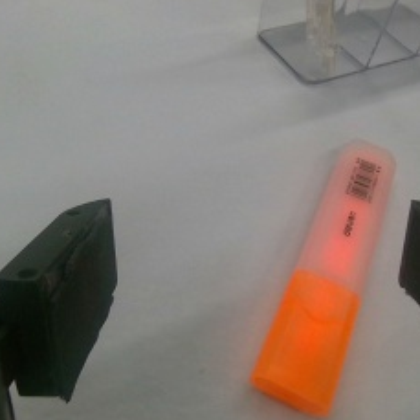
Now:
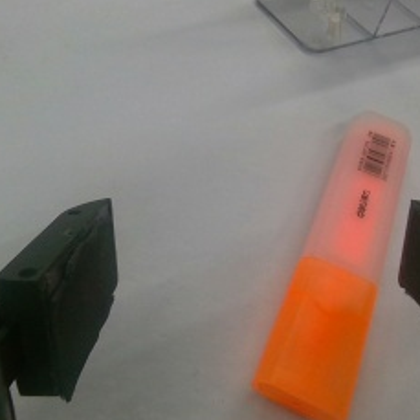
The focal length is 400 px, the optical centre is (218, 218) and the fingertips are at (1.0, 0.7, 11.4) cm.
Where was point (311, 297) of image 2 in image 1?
[302, 305]
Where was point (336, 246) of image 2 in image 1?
[324, 261]
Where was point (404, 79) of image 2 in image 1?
[393, 107]
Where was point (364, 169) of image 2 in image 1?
[351, 193]
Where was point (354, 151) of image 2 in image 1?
[344, 176]
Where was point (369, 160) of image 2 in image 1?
[356, 184]
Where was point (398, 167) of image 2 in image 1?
[383, 190]
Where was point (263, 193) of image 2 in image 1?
[261, 213]
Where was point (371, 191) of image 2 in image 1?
[357, 212]
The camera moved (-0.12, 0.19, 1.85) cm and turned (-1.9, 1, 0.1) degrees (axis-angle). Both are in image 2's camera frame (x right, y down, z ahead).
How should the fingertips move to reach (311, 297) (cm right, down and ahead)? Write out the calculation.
Match in image 1: (302, 305)
Lens distortion: small
Without the rotation = (302, 305) rotated by (1.9, -1, -0.1) degrees = (294, 291)
Shift in x = 294 - 311 = -17 px
Pixels from centre = 294 - 218 = 76 px
Depth = (focal length * move right - pixels from centre * move ahead) / shift = (400 * (-0.12) - 76 * 1.85) / (-17) = (-48 - 140.6) / (-17) = -188.6 / (-17) = 11.1 cm
Right of the camera = (x - centre x) * depth / focal length = (311 - 218) * 11.1 / 400 = 2.6 cm
Down from the camera = (y - centre y) * depth / focal length = (297 - 218) * 11.1 / 400 = 2.2 cm
From the fingertips = (right, down, depth) - fingertips = (2.6, 2.2, 11.1) - (1.0, 0.7, 11.4) = (1.6, 1.5, -0.3) cm
Between the fingers? maybe
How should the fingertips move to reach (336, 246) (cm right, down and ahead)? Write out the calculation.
Match in image 1: (324, 261)
Lens distortion: small
Without the rotation = (324, 261) rotated by (1.9, -1, -0.1) degrees = (316, 247)
Shift in x = 316 - 336 = -20 px
Pixels from centre = 316 - 218 = 98 px
Depth = (focal length * move right - pixels from centre * move ahead) / shift = (400 * (-0.12) - 98 * 1.85) / (-20) = (-48 - 181.3) / (-20) = -229.3 / (-20) = 11.5 cm
Right of the camera = (x - centre x) * depth / focal length = (336 - 218) * 11.5 / 400 = 3.4 cm
Down from the camera = (y - centre y) * depth / focal length = (246 - 218) * 11.5 / 400 = 0.8 cm
From the fingertips = (right, down, depth) - fingertips = (3.4, 0.8, 11.5) - (1.0, 0.7, 11.4) = (2.4, 0.1, 0.1) cm
Between the fingers? maybe
